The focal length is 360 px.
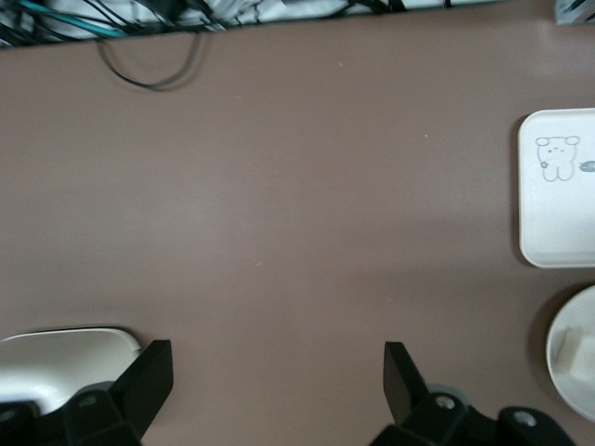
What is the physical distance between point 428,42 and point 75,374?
62.8cm

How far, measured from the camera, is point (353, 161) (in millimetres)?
521

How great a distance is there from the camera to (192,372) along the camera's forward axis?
53.8 cm

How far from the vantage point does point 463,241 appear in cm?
51.7

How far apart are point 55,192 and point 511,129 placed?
67.9cm

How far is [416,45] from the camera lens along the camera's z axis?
0.514 metres

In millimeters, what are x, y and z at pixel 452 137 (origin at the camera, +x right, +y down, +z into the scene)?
(218, -128, 514)

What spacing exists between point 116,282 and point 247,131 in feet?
0.987

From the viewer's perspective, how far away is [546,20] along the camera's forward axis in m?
0.505

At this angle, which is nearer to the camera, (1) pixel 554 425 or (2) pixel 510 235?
(1) pixel 554 425

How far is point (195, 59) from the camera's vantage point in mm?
527

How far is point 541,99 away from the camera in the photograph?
50.8cm

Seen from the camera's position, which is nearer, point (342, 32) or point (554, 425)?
point (554, 425)

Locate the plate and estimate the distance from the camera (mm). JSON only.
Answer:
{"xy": [569, 395], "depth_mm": 498}

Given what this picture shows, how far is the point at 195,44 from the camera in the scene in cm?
52.7

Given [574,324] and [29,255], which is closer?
[574,324]

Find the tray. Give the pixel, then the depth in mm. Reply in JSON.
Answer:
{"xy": [558, 204], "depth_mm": 505}

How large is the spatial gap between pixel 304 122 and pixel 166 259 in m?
0.287

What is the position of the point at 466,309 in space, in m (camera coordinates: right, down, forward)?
(0.240, 0.120, 0.519)
